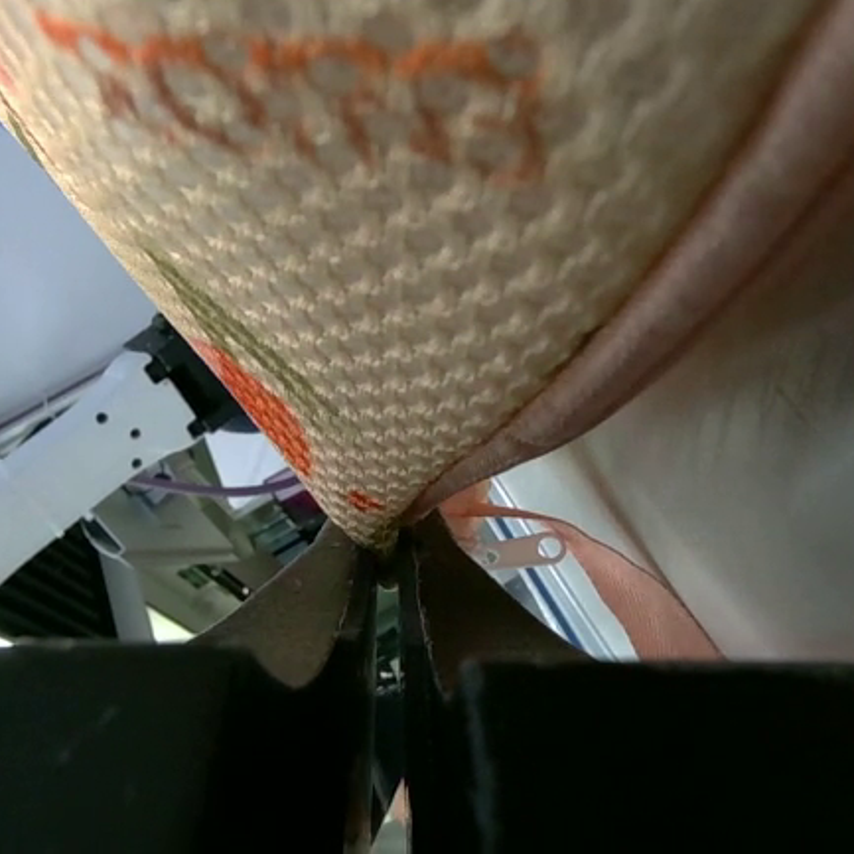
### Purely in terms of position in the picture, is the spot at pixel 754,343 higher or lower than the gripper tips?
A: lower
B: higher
B

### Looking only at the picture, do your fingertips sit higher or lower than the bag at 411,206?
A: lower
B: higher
A

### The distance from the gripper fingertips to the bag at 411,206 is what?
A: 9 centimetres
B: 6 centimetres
A

